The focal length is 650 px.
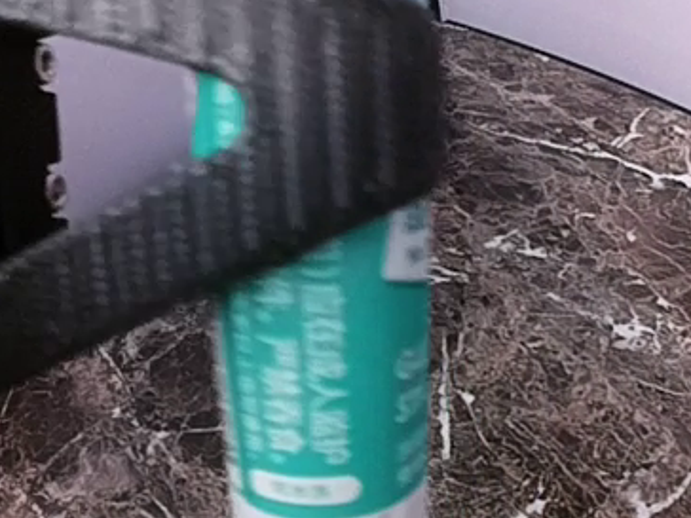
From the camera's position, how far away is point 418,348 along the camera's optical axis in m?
0.061

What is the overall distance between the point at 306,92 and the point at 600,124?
0.534m

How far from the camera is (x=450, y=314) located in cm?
41.4

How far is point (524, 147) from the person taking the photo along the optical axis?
1.700 feet

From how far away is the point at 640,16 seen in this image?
1.738ft

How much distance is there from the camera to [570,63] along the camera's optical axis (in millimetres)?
629

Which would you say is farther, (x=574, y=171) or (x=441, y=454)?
(x=574, y=171)

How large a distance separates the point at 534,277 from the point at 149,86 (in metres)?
0.378

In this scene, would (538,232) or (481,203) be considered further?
(481,203)

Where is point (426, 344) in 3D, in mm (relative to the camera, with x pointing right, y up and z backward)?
(8, -8, -62)

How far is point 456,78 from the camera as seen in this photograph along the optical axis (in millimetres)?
610

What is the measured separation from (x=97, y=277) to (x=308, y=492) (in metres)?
0.029

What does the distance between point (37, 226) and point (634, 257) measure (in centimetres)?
40.9

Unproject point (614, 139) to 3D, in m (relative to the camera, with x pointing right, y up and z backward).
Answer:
(0.221, 0.103, -0.505)

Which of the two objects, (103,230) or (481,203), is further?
(481,203)

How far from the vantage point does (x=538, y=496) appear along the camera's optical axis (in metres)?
0.318

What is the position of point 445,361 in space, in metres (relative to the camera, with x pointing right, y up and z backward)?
(0.061, -0.062, -0.390)

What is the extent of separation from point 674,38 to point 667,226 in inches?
8.14

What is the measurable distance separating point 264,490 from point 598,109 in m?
0.551

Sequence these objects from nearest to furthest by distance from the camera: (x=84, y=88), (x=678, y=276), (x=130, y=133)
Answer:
(x=678, y=276)
(x=84, y=88)
(x=130, y=133)

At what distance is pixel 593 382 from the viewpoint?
358mm

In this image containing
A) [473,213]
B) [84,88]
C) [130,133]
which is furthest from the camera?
[130,133]

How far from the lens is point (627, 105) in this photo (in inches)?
21.06
